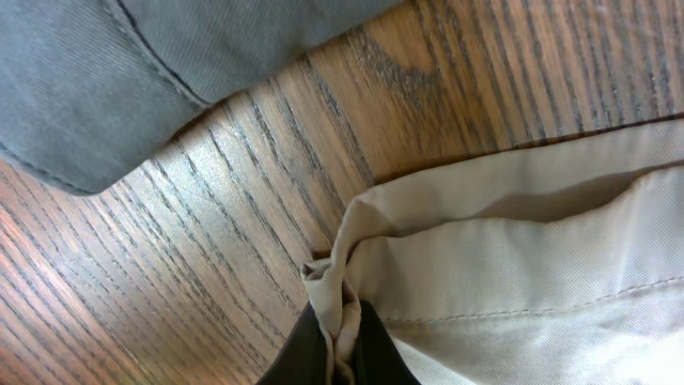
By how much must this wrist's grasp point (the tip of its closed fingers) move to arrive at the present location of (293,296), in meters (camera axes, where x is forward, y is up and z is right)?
(0.004, 0.004, -0.013)

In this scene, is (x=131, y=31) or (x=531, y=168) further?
(x=531, y=168)

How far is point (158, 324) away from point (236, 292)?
0.100 feet

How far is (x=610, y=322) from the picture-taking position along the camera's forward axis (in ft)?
0.293

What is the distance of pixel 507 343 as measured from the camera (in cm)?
9.6

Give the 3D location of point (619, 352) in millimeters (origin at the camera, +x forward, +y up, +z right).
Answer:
(93, -43, 75)

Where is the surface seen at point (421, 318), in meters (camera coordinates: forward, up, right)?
(0.095, -0.034, 0.022)

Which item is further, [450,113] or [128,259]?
[128,259]

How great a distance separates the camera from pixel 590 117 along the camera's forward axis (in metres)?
0.074

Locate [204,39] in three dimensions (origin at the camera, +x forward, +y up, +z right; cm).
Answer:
(5.3, 2.4, -2.1)

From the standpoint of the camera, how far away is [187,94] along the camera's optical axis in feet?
0.189

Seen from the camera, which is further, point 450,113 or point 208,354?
point 208,354

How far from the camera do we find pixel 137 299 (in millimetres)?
105

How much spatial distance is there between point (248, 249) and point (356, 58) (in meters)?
0.057

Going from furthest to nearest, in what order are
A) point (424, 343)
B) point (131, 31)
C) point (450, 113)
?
point (424, 343), point (450, 113), point (131, 31)

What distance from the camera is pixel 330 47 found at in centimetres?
7.5

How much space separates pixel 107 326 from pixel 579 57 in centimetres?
14.9

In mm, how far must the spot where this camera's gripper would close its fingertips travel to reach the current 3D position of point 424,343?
26

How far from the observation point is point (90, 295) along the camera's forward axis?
107mm

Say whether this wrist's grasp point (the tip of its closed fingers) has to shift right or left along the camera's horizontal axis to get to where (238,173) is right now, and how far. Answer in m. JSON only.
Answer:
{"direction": "left", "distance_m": 0.025}

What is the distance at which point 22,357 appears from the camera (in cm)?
12.0

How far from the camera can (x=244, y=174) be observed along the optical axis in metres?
0.087

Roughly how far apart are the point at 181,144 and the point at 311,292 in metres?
0.049

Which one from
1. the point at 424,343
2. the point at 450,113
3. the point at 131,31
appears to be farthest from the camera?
the point at 424,343

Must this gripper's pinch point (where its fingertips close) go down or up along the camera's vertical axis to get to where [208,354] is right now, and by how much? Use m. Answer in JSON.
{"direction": "down", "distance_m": 0.018}

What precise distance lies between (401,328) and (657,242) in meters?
0.065

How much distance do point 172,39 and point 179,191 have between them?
48mm
